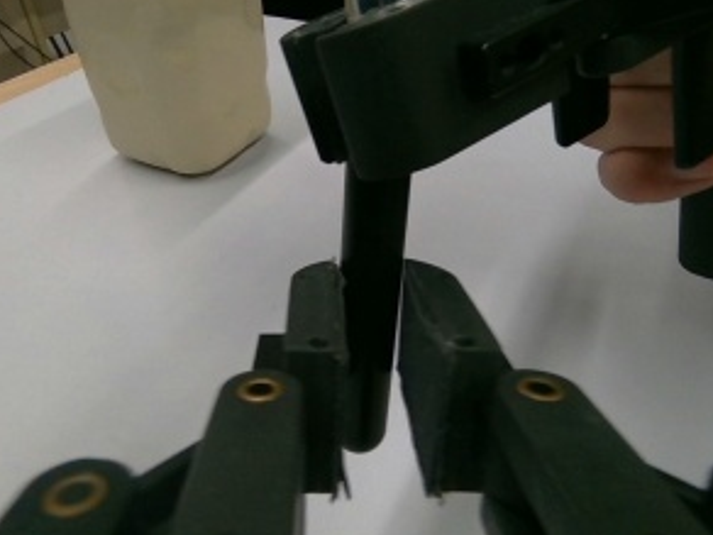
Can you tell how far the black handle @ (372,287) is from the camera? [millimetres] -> approx. 88 millimetres
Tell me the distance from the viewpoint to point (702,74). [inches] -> approx. 4.1 inches
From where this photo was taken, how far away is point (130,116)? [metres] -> approx. 0.276 metres
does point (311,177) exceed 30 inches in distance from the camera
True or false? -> false
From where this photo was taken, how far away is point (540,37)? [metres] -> approx. 0.085 metres
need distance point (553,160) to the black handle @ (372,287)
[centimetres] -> approx. 25.5 centimetres
